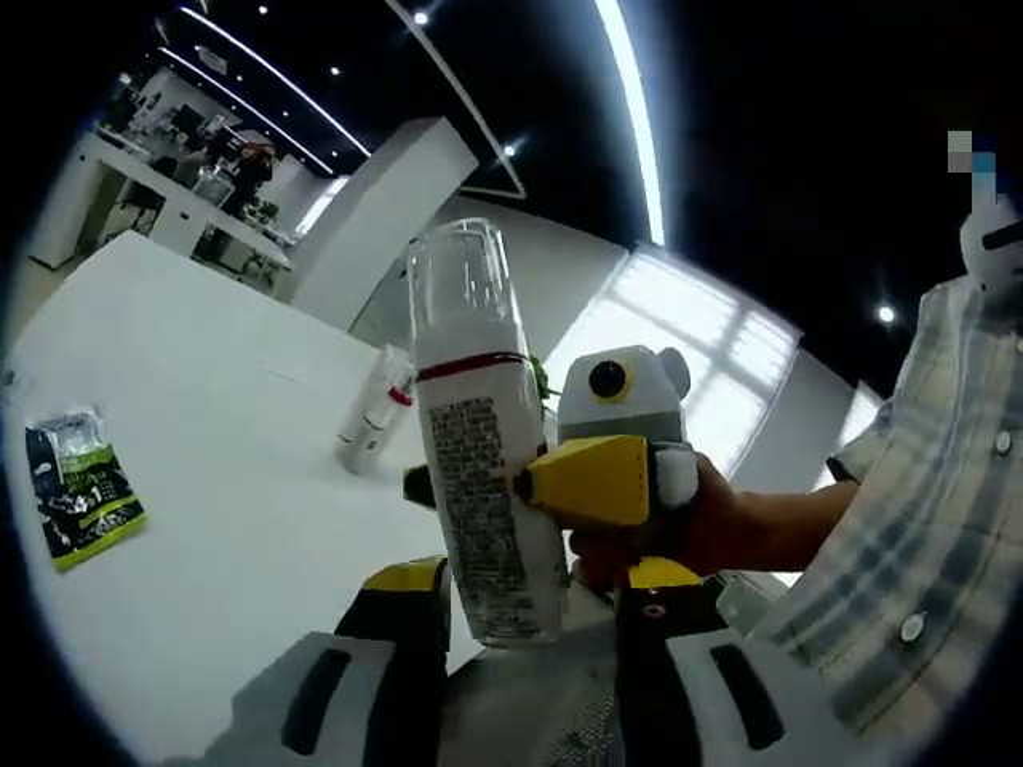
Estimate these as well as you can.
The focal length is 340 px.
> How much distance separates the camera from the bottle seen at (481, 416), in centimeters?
8.0
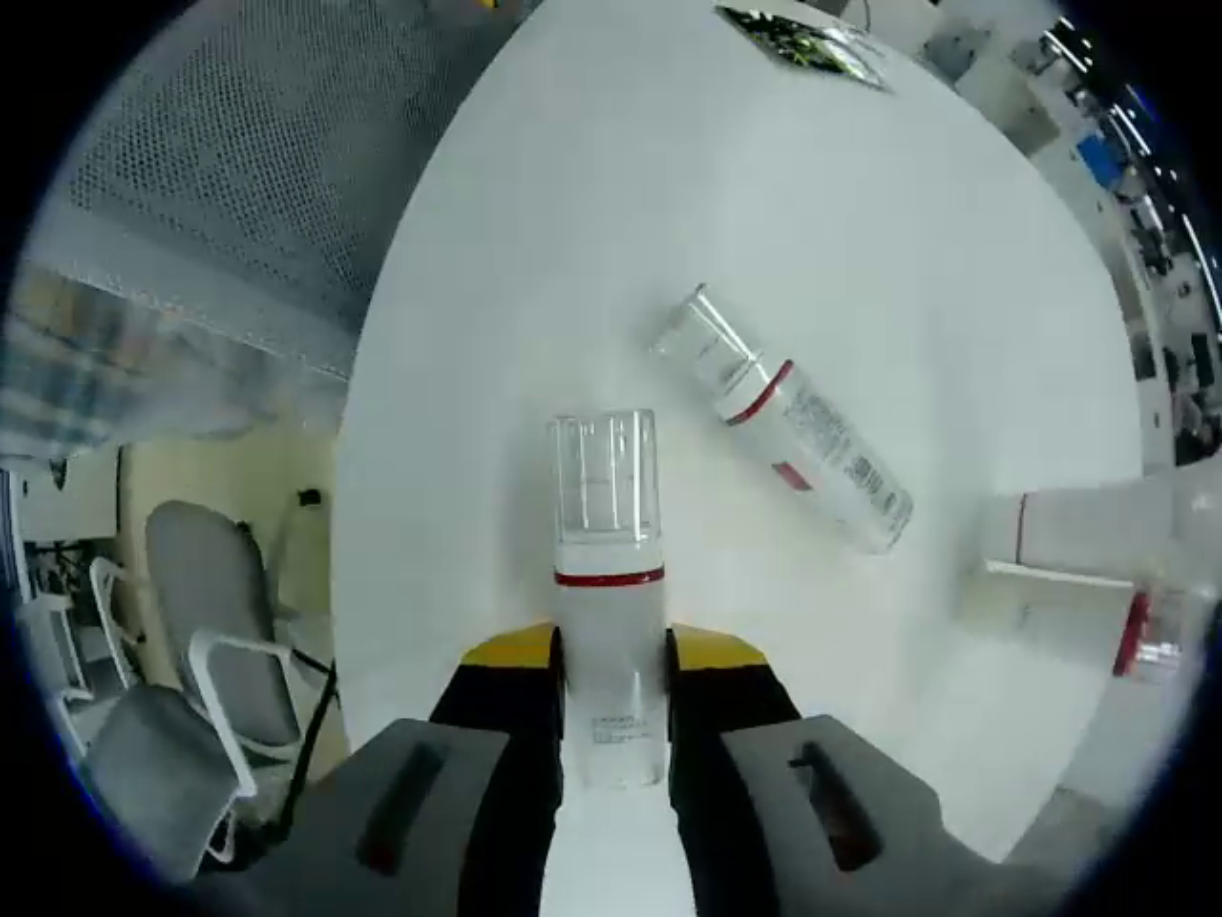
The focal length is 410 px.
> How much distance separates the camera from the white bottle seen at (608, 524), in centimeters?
9.6
